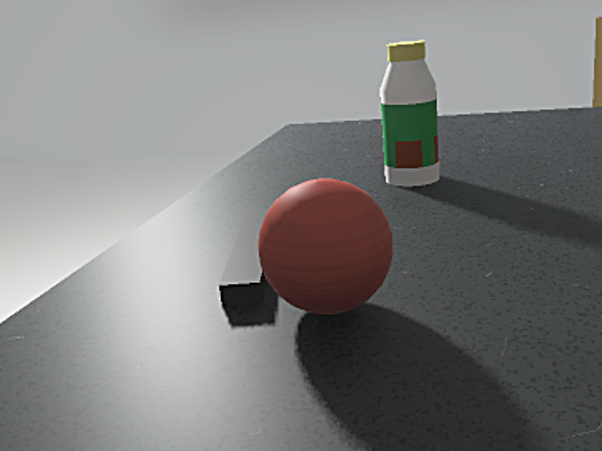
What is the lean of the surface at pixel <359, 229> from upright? 28 deg
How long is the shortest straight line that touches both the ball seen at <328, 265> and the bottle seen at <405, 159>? 0.19 meters
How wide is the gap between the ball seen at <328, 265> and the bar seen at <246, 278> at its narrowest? 0.01 meters
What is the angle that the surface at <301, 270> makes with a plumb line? 1 deg
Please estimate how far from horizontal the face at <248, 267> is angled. 0 deg
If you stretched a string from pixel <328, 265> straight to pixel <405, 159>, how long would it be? 0.25 meters
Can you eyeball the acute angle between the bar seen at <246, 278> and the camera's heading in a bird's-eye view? 4 deg
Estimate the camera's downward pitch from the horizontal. 19 deg
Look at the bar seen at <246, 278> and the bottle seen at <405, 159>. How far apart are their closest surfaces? 0.12 meters
